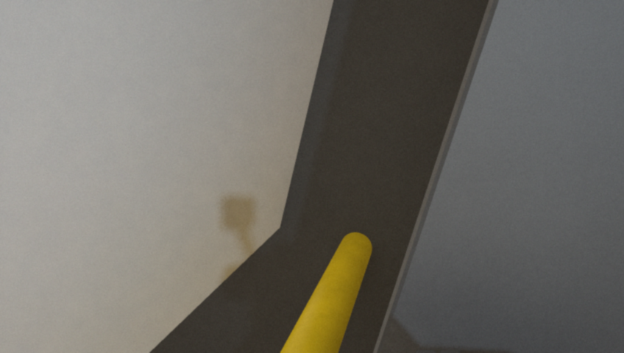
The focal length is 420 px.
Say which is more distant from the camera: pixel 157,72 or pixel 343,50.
pixel 343,50

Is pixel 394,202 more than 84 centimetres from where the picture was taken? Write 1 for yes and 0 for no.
1

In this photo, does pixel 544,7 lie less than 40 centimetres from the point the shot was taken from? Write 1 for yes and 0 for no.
1

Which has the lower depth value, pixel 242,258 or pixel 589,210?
pixel 589,210

